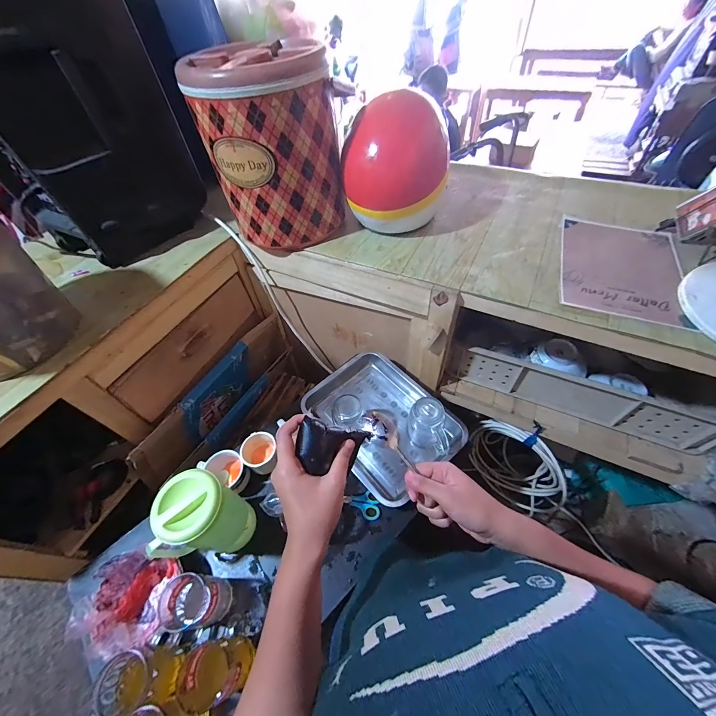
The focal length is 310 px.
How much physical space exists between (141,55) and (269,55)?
0.842ft

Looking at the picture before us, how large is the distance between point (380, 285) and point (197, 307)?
0.458m

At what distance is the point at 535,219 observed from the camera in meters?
0.742

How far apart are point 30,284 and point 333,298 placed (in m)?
0.588

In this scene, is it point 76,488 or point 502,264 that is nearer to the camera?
point 502,264

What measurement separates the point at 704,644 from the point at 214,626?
2.217 feet

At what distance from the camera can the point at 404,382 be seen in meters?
0.828

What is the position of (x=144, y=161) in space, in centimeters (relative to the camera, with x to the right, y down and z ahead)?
(-46.5, -42.8, 68.4)

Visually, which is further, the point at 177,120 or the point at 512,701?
the point at 177,120

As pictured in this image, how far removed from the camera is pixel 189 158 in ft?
2.483

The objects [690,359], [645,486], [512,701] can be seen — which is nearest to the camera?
[512,701]

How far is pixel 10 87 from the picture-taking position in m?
0.519

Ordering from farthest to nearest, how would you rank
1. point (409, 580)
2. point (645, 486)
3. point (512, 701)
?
point (645, 486), point (409, 580), point (512, 701)

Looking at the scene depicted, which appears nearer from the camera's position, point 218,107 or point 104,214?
point 218,107

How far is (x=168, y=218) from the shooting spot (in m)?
0.770

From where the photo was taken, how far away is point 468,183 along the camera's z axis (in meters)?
0.882

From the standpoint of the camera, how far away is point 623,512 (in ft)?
3.480

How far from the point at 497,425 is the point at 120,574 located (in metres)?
0.925

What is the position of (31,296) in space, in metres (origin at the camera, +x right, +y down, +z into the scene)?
(-0.586, -0.110, 0.564)

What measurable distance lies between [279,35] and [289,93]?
1.096 feet

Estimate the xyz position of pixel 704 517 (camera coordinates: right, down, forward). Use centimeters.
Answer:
(117.6, 54.2, 106.8)

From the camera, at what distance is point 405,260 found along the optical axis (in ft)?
2.229

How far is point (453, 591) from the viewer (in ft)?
0.902
